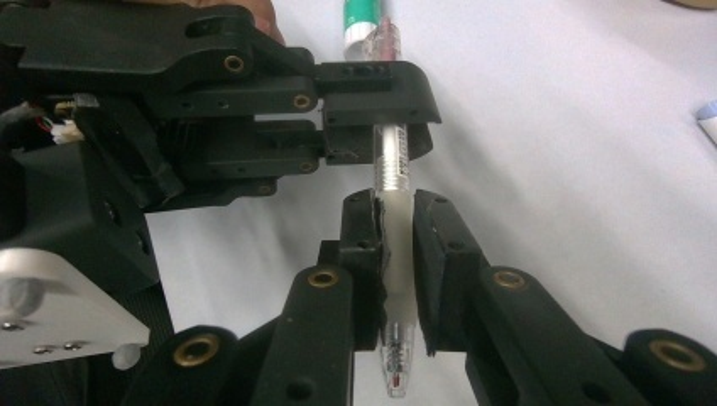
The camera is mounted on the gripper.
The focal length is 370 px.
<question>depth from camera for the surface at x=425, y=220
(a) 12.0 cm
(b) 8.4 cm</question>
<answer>(b)</answer>
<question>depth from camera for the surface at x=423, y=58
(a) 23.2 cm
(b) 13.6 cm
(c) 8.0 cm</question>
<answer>(a)</answer>
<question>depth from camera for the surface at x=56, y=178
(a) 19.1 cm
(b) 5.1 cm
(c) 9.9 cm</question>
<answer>(c)</answer>
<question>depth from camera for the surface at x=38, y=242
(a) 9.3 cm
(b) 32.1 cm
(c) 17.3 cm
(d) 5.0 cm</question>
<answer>(a)</answer>
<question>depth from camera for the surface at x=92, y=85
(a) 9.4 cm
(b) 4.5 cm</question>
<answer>(a)</answer>
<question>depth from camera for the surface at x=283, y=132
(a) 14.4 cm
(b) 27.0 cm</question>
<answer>(a)</answer>
